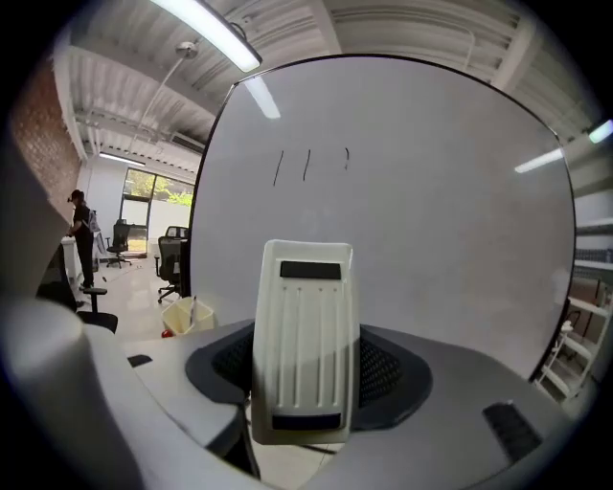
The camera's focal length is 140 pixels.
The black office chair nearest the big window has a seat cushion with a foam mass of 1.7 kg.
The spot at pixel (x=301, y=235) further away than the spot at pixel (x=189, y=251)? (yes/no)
no
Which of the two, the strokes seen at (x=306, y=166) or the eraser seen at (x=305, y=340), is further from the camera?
the strokes
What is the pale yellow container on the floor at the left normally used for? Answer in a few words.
Holding rubbish
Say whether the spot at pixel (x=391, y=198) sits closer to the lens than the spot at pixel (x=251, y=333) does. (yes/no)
no
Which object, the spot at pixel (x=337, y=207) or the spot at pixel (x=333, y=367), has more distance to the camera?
the spot at pixel (x=337, y=207)
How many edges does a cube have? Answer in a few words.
12 edges
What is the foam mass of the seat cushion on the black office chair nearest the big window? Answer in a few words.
1.7 kg
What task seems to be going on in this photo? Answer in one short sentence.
Black marks are being wiped off a whiteboard with an eraser.
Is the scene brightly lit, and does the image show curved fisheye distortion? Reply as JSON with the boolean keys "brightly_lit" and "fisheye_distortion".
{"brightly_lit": true, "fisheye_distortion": true}
